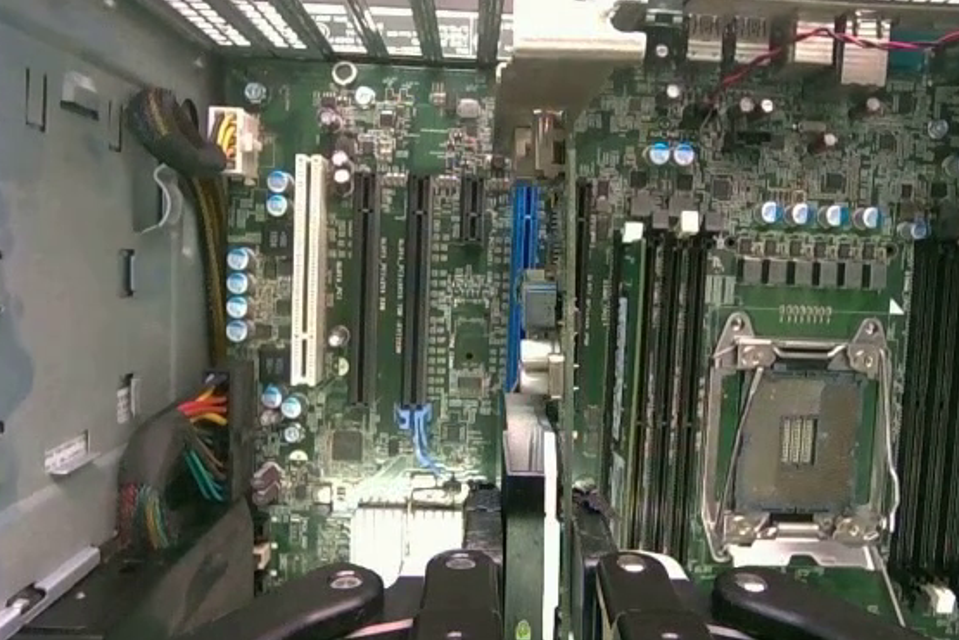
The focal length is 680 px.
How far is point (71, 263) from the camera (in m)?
0.18
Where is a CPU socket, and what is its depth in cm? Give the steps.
Pixel: (800, 481)
Endpoints: (795, 556), (804, 340)
Span in pixels = √((804 − 795)² + (556 − 340)²) = 216 px
Real span ≈ 8.7 cm
Distance = focal length × real span / span in pixels = 680 × 8.7 / 216 = 27.4 cm
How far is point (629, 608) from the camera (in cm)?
9.2
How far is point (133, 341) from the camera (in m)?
0.21
